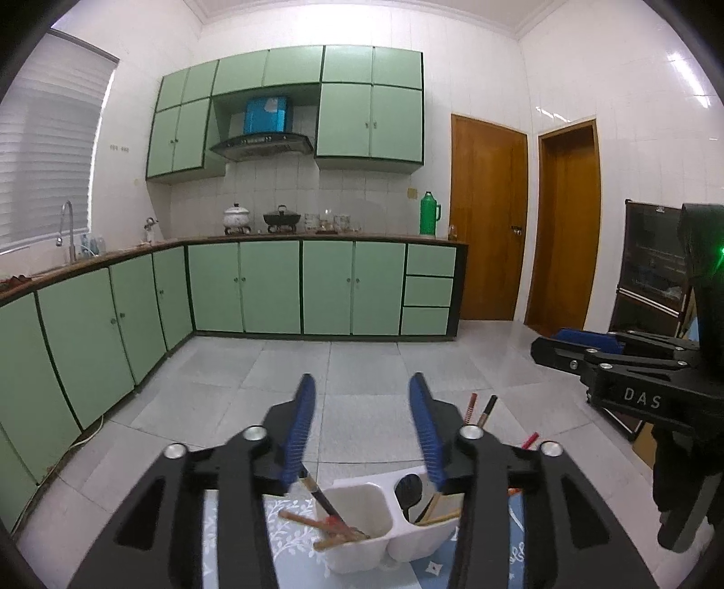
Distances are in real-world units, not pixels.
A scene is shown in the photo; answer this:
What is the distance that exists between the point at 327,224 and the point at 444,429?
2003mm

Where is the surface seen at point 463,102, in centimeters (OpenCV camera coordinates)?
(96.5, -196.4, 198.3)

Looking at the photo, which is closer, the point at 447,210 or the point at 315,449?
the point at 315,449

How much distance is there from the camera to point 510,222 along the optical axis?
93.76 inches

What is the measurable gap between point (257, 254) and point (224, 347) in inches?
28.30

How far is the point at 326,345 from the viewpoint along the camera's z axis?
2.002 meters

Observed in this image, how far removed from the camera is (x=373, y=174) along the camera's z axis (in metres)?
2.204

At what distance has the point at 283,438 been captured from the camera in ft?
0.276

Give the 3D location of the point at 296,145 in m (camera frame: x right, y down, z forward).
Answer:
(-0.499, -1.231, 1.802)

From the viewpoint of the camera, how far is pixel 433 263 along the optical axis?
1.909m

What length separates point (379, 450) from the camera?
1.051 metres

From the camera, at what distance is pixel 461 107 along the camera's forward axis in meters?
2.003

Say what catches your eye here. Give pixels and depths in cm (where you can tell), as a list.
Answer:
- blue patterned mat [435,573]
- black spoon [408,492]: 23.7 cm
- white two-compartment utensil holder [362,539]: 18.1 cm
- dark cabinet [652,267]

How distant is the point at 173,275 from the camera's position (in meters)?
1.639

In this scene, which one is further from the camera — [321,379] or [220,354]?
[220,354]

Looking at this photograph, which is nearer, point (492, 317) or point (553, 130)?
point (553, 130)

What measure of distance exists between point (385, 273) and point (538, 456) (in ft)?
6.166

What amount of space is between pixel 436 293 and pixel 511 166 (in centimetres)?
161.7
